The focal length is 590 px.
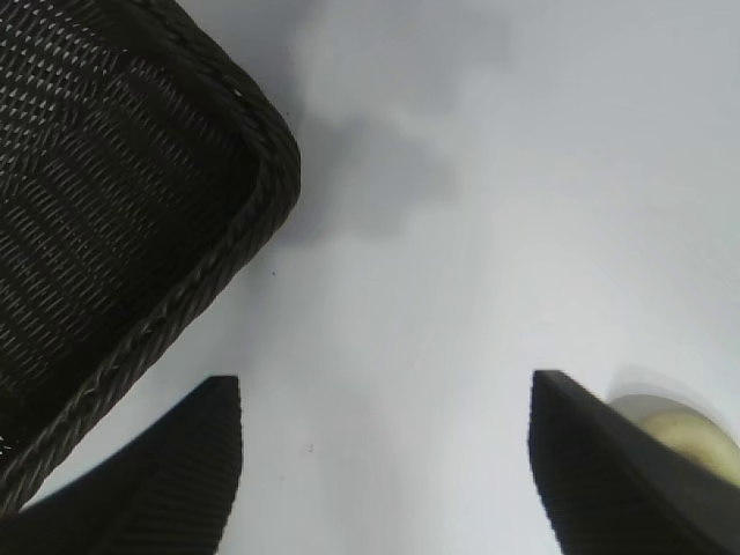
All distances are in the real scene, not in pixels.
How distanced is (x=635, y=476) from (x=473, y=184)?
0.241m

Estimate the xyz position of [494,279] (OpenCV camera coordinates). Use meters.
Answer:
(0.062, 0.007, 0.304)

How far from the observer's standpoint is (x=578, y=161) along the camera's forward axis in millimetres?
300

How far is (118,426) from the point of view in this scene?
1.080 feet

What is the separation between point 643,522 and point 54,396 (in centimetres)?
33.7

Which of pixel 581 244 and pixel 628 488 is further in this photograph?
pixel 581 244

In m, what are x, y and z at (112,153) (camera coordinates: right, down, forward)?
(-0.149, -0.064, 0.341)

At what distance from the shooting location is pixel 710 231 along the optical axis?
0.285 meters

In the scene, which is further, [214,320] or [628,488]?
[214,320]

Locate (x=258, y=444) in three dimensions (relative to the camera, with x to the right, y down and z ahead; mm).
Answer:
(-62, 96, 318)

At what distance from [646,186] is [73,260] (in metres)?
0.308

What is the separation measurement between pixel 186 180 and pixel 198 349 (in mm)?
94

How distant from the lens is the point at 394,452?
308mm

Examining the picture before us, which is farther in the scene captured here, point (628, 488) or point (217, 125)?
point (217, 125)

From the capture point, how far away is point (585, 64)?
12.02 inches

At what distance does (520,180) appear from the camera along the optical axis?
0.999 feet

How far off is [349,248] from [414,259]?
0.117ft

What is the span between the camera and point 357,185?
32.0 cm

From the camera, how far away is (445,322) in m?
0.307

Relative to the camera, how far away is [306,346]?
31.9 centimetres
